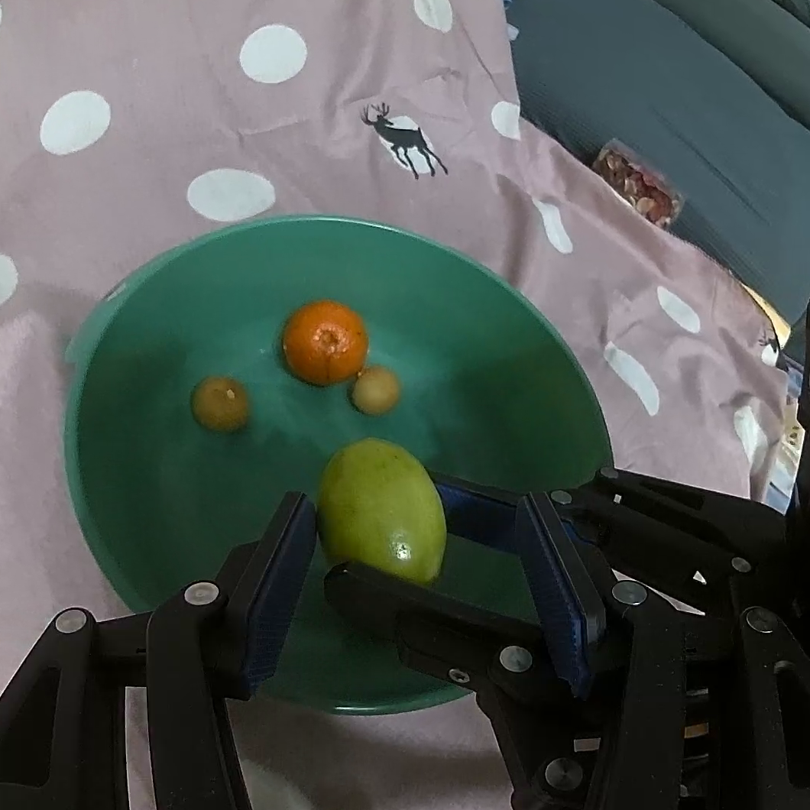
Of the small green fruit at (379,501) and the orange at (324,336), the one farther from the camera is the orange.
The estimated depth of the pink white-dotted cloth at (56,115) from the camera is 27.2 cm.
The span of the orange at (324,336) from edge to edge is 4.3 cm.
The straight-line distance between the orange at (324,336) and the pink white-dotted cloth at (56,115) is 34.9 cm.
